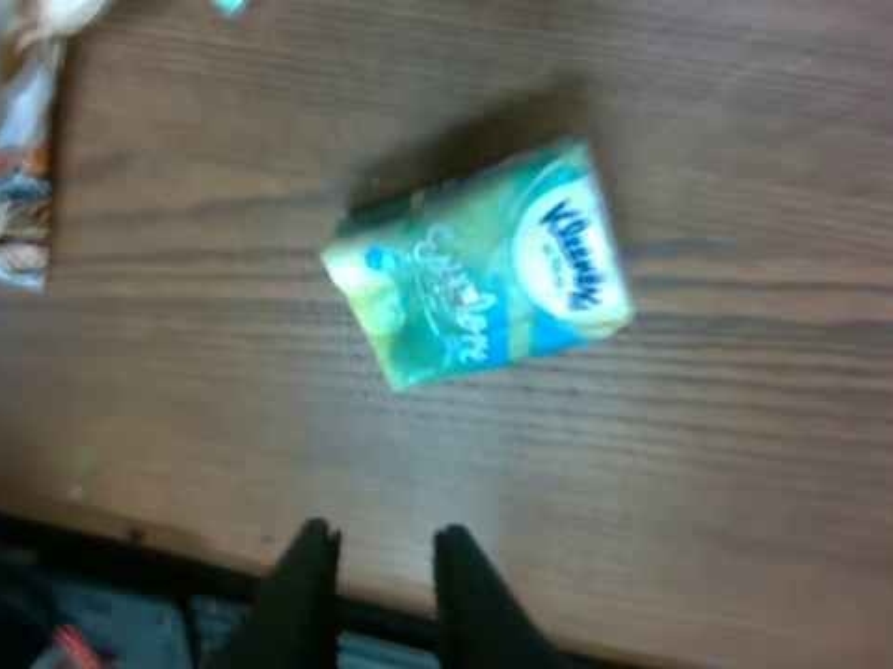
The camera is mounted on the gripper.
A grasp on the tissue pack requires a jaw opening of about 7 centimetres.
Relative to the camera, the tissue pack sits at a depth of 16 centimetres.
